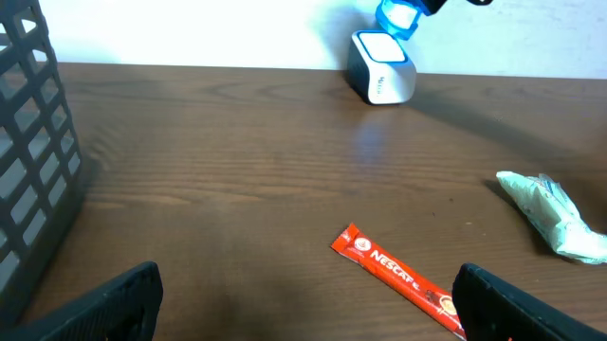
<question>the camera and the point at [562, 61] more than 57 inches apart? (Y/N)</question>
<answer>N</answer>
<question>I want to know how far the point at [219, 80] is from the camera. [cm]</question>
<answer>52.7 centimeters</answer>
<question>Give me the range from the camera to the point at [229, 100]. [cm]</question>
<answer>47.9 centimeters</answer>
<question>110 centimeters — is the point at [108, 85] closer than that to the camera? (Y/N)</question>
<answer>Y</answer>
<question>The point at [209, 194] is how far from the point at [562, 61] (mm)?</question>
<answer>853 millimeters</answer>
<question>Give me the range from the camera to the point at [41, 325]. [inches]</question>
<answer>2.4 inches</answer>
